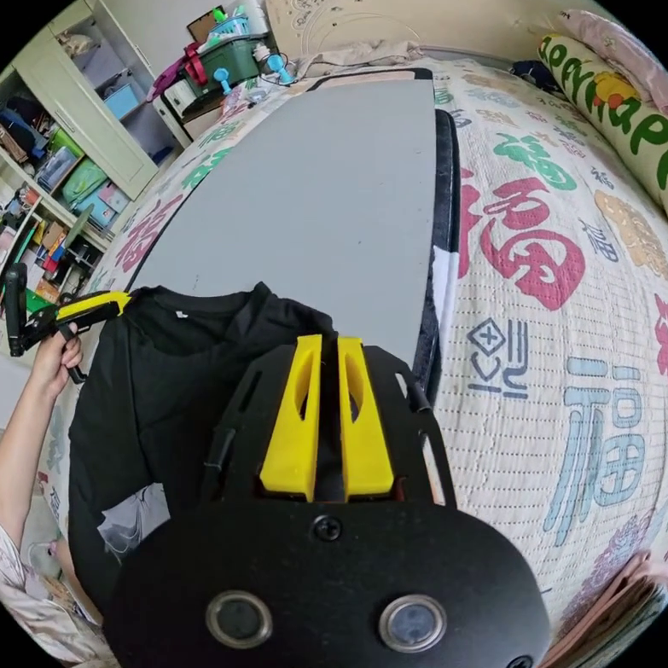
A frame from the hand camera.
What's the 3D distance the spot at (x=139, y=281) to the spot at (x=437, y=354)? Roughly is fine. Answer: 53 centimetres
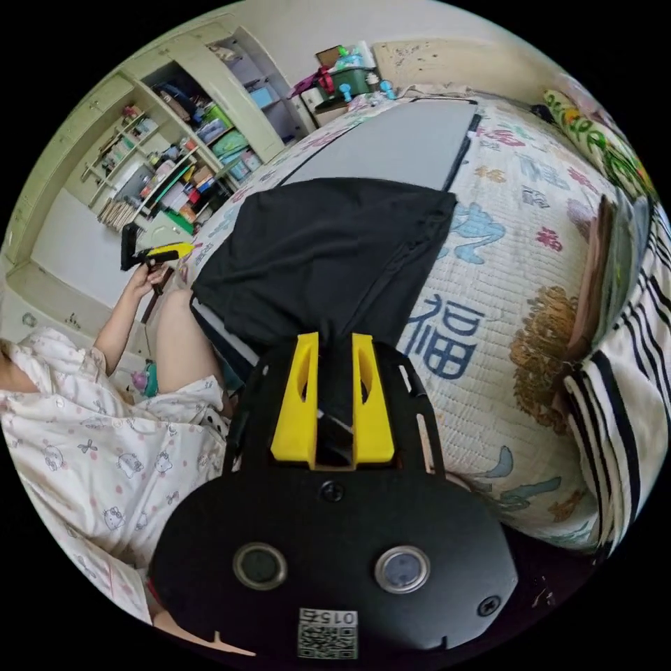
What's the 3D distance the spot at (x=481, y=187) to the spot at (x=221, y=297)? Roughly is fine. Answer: 59 centimetres
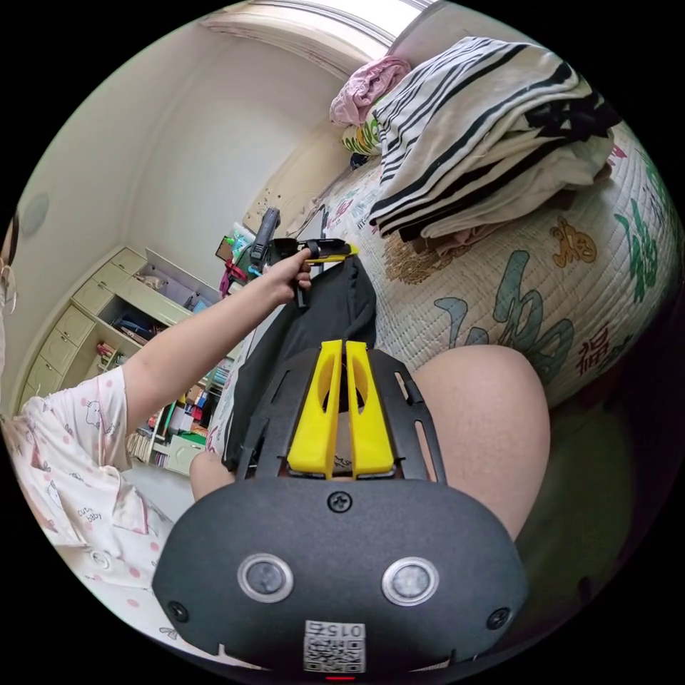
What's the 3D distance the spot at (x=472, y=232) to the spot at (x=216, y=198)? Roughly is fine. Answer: 320 centimetres
